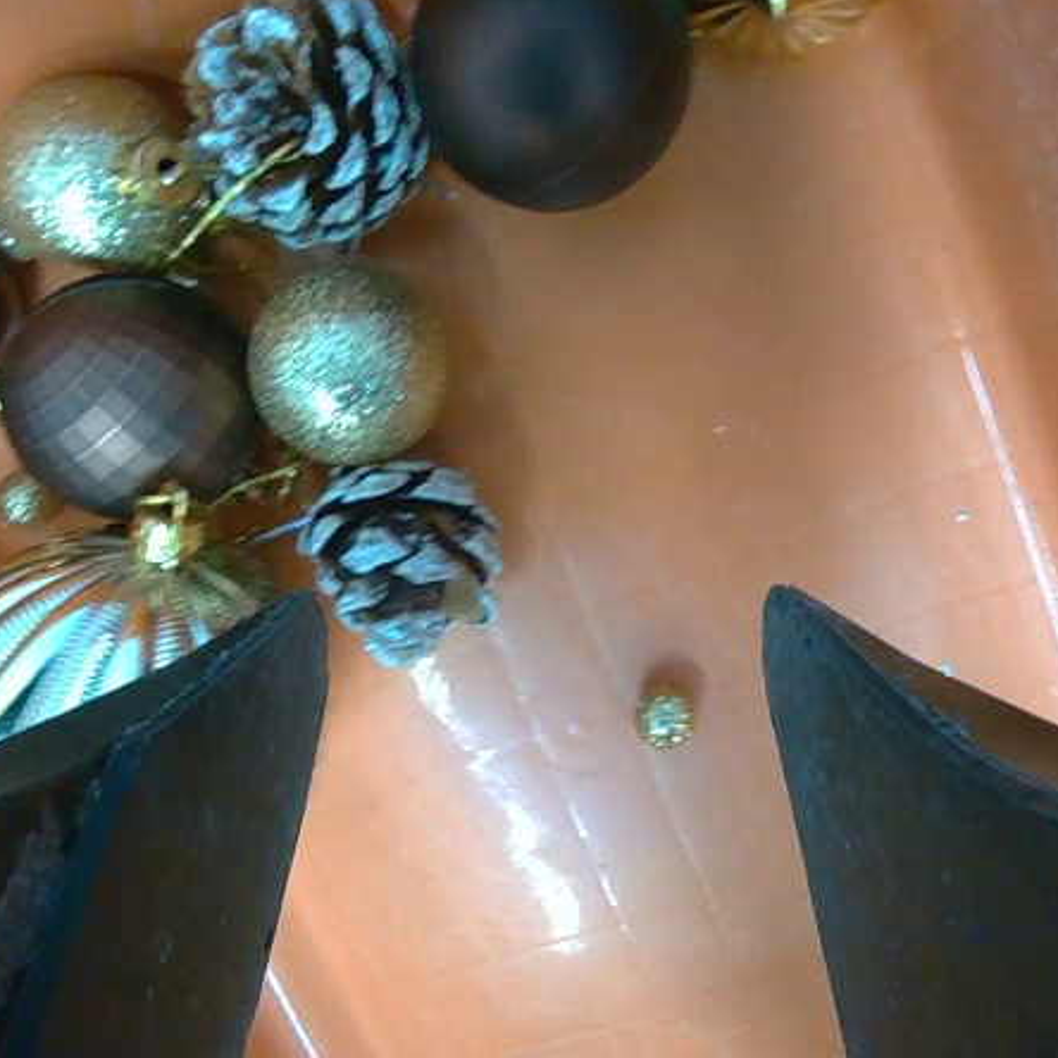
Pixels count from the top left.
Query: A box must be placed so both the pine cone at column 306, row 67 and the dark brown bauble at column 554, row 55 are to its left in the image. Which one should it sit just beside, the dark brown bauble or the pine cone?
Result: The dark brown bauble.
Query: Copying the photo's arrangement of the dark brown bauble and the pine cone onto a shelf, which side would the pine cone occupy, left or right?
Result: Left.
